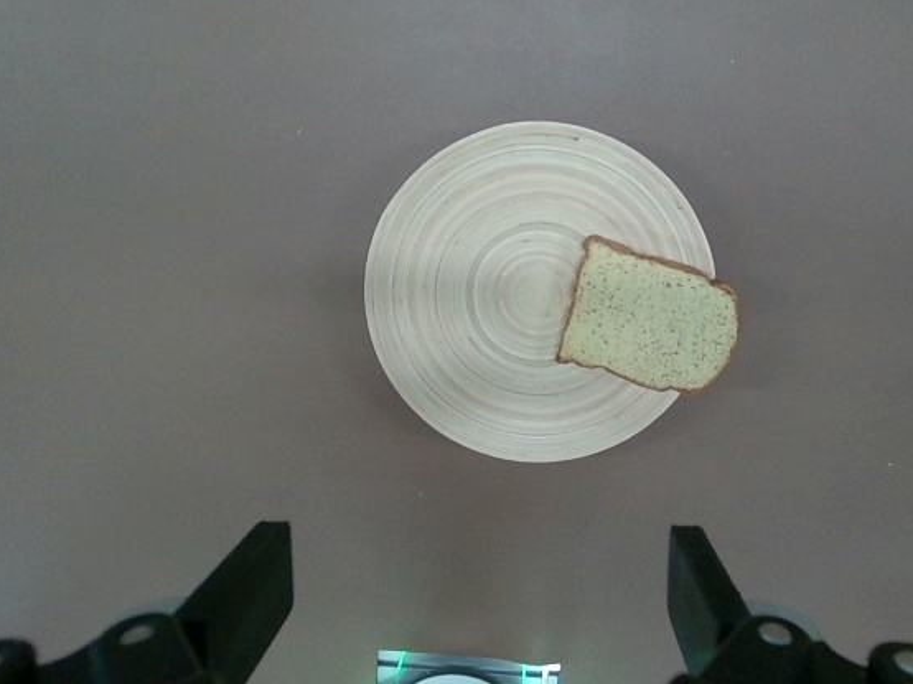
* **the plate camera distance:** 57.6 cm
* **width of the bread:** 14.1 cm
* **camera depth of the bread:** 54.0 cm
